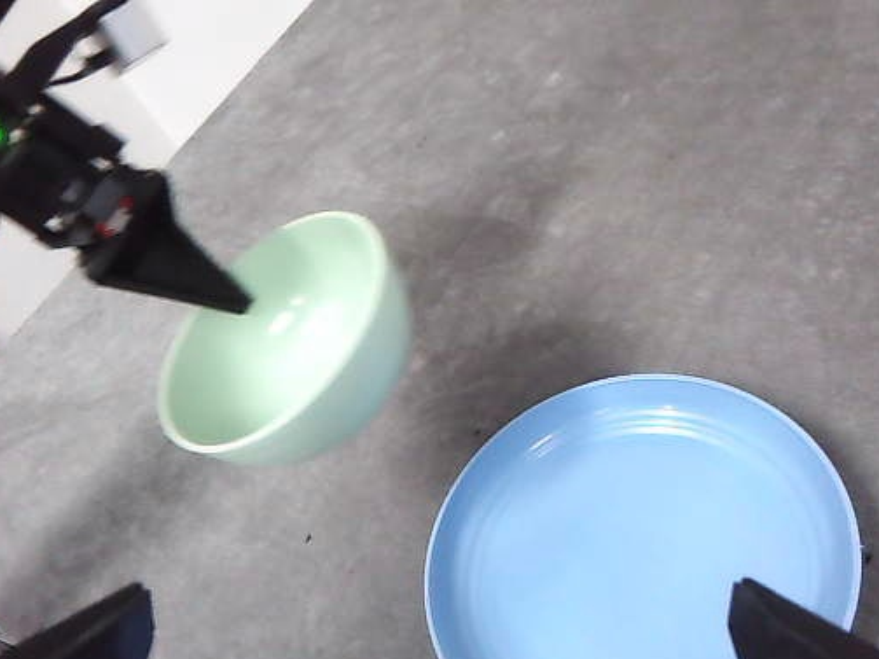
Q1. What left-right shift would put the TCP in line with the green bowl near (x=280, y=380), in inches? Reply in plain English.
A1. With respect to the gripper tips, the lateral displacement of the green bowl near (x=280, y=380) is 3.4 inches to the left.

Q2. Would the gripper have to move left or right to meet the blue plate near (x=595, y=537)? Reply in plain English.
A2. Relative to the gripper, the blue plate near (x=595, y=537) is on the right.

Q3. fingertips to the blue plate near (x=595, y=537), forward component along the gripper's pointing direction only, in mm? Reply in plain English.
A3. The forward offset of the blue plate near (x=595, y=537) from the gripper's fingertips along the gripper's pointing direction is 242 millimeters.

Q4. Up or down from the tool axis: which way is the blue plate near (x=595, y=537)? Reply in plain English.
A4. In the tool frame, the vertical direction toward the blue plate near (x=595, y=537) is down.

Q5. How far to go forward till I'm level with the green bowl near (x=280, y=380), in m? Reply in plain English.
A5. The axial distance from the jaws to the green bowl near (x=280, y=380) is 0.301 meters.

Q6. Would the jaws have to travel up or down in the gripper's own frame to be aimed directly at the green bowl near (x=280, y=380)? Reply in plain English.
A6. For pointing at the green bowl near (x=280, y=380), the required vertical shift in the gripper frame is down.

